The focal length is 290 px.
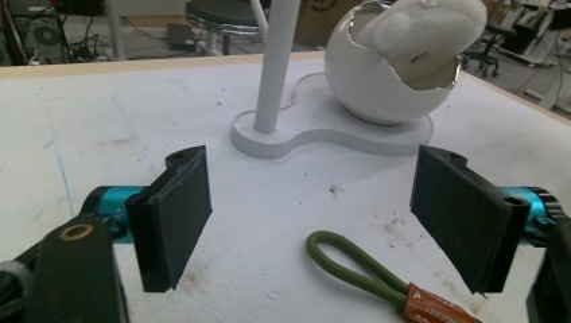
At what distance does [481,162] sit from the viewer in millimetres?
333

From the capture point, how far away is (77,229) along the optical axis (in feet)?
0.211

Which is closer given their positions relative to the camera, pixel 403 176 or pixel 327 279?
pixel 327 279

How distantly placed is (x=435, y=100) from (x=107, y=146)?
0.288 meters

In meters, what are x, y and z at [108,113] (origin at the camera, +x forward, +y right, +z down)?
(0.256, -0.156, -0.042)

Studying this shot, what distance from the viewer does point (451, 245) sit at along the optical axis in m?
0.084

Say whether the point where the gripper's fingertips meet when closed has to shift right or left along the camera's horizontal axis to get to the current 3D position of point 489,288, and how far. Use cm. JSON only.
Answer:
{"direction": "right", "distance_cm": 4.1}

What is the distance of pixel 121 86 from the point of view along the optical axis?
297mm

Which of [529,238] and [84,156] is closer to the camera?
[529,238]

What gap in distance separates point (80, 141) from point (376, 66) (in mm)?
249

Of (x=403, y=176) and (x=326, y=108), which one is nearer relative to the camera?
(x=403, y=176)

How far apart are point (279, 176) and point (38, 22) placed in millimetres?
1461

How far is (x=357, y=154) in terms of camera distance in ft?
0.939

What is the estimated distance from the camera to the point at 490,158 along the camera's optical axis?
34.5 cm

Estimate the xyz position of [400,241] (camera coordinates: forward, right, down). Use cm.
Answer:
(20.8, 8.3, 5.8)

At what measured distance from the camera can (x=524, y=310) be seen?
0.601 ft

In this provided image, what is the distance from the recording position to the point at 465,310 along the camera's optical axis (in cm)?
17.5

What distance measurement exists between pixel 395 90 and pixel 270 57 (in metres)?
0.117

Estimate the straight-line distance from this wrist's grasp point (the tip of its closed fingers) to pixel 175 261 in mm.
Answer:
57

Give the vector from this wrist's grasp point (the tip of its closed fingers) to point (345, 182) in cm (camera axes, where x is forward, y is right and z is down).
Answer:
(13.6, 4.1, 1.2)

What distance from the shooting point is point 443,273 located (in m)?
0.193

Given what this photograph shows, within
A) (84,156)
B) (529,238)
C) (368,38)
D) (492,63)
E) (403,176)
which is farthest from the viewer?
(492,63)

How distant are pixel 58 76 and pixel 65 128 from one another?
9.9 cm

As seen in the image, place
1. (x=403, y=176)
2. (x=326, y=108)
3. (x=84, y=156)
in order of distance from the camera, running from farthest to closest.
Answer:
(x=326, y=108), (x=403, y=176), (x=84, y=156)

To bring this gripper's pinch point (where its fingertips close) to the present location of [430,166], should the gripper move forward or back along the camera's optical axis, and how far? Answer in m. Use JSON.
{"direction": "back", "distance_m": 0.018}

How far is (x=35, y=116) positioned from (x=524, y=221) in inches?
12.34

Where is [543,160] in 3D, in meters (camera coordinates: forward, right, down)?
(0.369, 0.330, 0.000)
